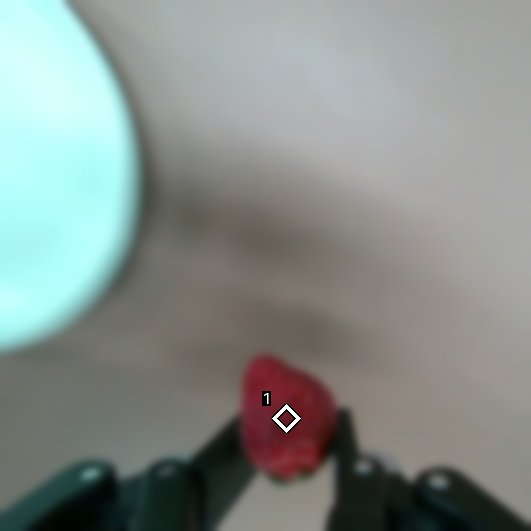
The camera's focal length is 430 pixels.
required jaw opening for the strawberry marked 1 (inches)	1.2
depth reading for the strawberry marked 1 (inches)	5.0
